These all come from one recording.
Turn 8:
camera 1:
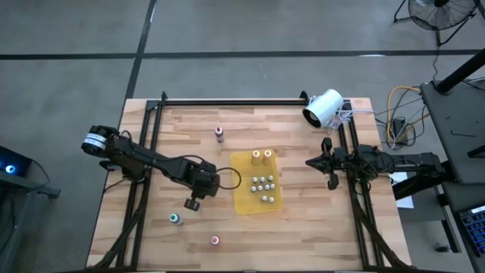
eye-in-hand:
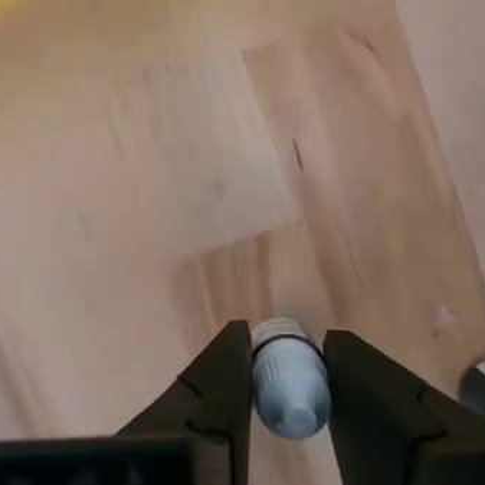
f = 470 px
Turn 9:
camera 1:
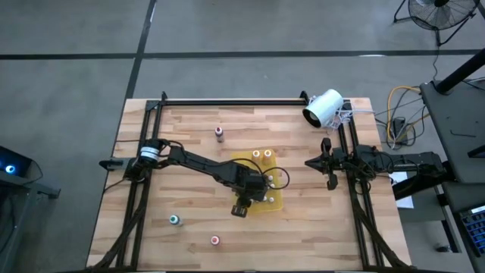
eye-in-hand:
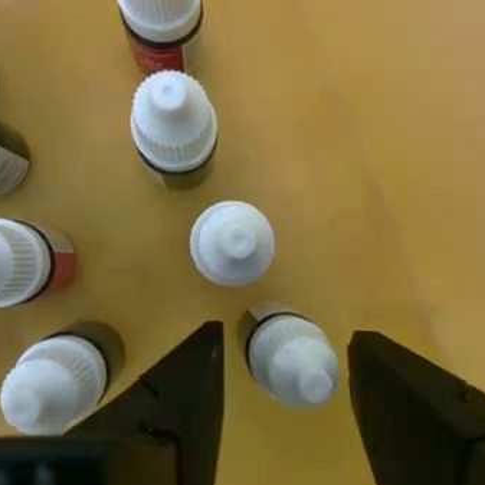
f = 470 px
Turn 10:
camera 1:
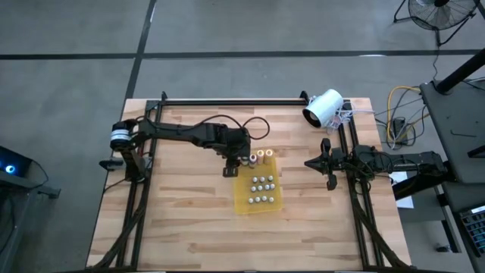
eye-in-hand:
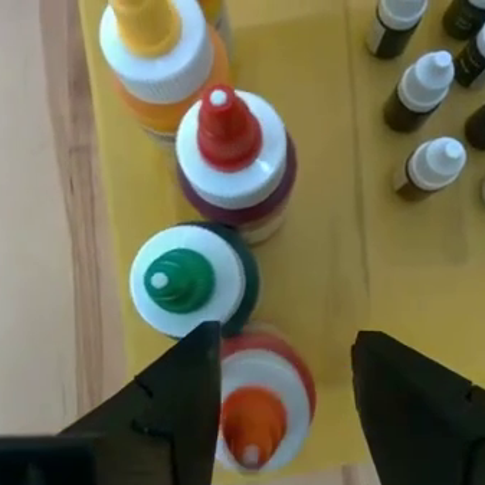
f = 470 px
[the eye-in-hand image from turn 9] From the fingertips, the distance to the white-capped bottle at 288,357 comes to 2.2 cm.
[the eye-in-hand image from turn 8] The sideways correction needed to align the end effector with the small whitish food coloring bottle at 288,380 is 0.3 cm left.
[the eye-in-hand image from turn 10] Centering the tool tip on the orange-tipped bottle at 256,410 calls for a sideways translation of 0.9 cm left.
